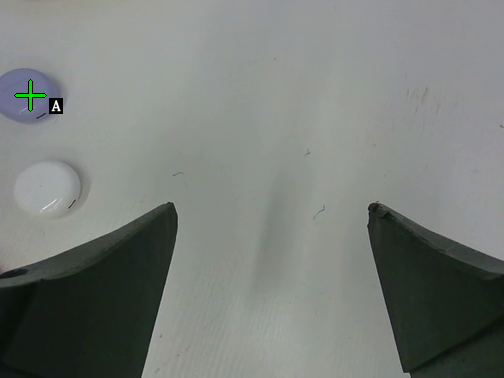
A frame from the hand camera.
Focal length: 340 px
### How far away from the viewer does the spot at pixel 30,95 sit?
28.9 cm

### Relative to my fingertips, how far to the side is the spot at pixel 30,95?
left: 21.1 cm

